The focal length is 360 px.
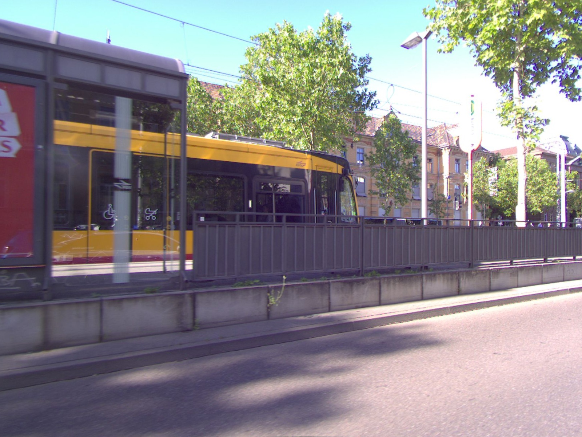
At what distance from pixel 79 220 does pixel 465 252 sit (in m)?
7.73

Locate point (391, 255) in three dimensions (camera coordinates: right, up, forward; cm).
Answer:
(177, -63, 620)

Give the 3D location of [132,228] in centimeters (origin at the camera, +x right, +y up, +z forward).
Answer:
(-332, -20, 772)

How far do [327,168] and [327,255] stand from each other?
515 centimetres

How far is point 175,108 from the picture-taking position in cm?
451

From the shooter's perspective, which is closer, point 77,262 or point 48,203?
point 48,203

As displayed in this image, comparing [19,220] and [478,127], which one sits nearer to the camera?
[19,220]

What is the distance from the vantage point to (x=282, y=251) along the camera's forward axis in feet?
16.9

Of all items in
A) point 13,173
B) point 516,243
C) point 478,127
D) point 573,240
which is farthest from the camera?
point 573,240

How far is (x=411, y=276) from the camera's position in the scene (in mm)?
6261

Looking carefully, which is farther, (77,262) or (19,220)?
(77,262)

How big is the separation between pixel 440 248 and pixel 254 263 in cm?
384

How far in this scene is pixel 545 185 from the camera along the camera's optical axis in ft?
142

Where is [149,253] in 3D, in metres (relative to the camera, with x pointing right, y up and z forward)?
(-2.80, -0.67, 7.27)

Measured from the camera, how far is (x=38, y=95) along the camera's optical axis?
3849 millimetres

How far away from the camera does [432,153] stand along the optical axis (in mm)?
57775

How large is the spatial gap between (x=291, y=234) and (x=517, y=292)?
4.92 m

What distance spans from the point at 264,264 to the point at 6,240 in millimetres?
2834

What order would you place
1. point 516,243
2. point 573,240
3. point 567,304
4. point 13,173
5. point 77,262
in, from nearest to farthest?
1. point 13,173
2. point 77,262
3. point 567,304
4. point 516,243
5. point 573,240

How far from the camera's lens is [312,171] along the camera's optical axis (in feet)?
37.5

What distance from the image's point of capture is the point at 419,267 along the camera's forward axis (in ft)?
20.7

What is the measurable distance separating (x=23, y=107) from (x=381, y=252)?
16.8ft

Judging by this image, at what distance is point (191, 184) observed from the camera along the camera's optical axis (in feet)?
34.6
